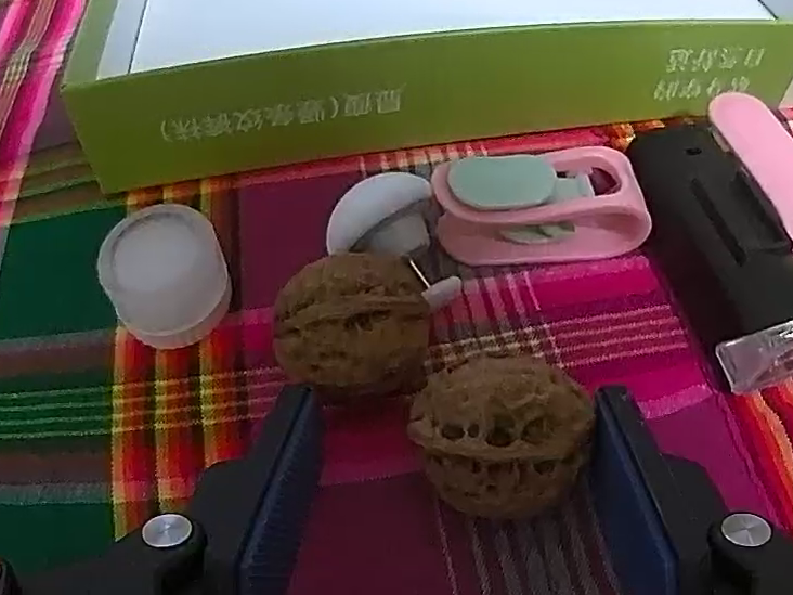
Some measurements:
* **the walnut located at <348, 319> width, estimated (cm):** 3
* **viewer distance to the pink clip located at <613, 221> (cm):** 14
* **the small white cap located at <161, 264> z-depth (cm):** 13
